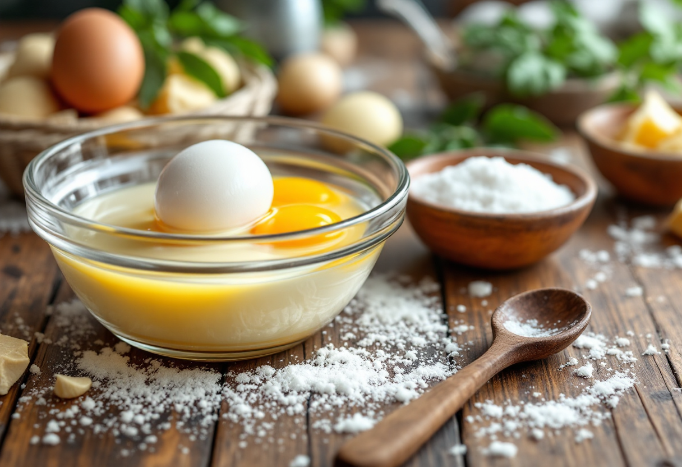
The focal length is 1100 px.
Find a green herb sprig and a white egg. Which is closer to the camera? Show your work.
Green herb sprig: at (472, 133), depth: about 72.0 cm
White egg: at (213, 187), depth: about 47.4 cm
Depths: 47.4 < 72.0
Answer: white egg
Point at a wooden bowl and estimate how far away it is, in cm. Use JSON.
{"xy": [498, 228], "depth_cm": 54.0}
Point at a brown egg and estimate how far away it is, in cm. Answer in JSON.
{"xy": [96, 62], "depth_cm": 62.5}
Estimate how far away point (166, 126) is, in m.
0.568
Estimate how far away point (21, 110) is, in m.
0.628
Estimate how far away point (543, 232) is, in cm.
54.4
